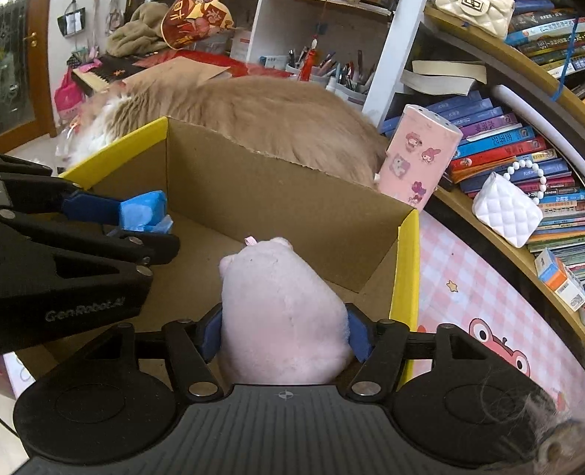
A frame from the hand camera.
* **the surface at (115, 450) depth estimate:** 31 mm
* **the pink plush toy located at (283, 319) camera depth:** 110 mm
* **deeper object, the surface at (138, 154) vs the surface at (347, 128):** the surface at (347, 128)
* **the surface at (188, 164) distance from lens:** 244 mm
